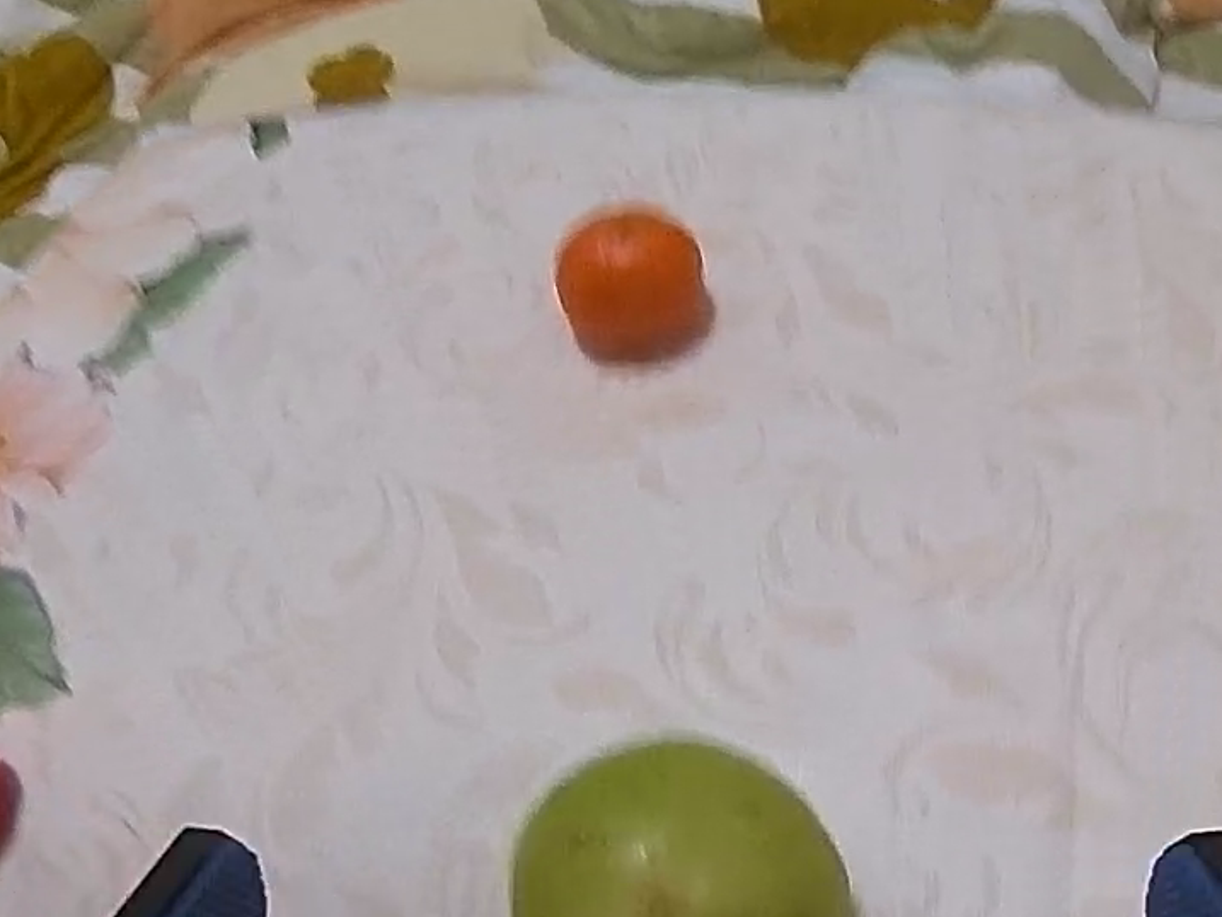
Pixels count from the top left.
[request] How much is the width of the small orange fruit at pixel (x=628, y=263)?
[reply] Roughly 1.4 inches.
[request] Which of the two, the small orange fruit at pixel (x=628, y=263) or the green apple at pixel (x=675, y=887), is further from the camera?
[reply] It's the small orange fruit.
